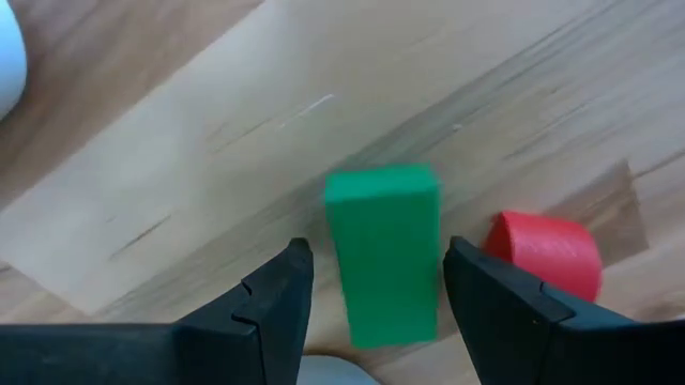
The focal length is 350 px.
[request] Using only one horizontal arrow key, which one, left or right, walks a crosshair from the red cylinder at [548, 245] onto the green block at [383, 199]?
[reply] left
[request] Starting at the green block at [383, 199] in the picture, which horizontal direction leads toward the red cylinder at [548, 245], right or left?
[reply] right
